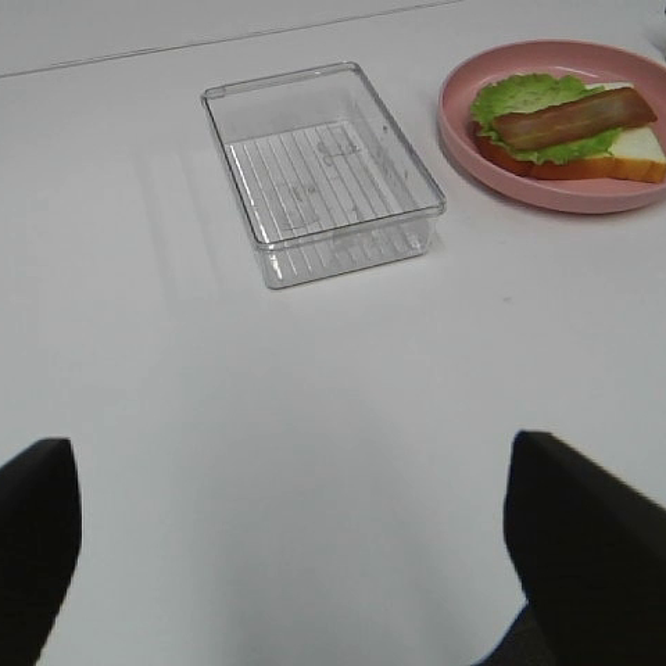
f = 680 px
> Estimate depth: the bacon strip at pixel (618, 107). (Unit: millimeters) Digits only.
537
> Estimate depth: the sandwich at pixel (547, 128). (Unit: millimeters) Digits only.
529
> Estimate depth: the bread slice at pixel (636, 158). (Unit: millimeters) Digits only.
516
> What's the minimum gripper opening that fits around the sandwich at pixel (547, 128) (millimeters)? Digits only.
136
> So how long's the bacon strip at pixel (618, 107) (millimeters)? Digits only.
121
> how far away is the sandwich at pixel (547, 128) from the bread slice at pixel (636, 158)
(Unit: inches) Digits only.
2.7
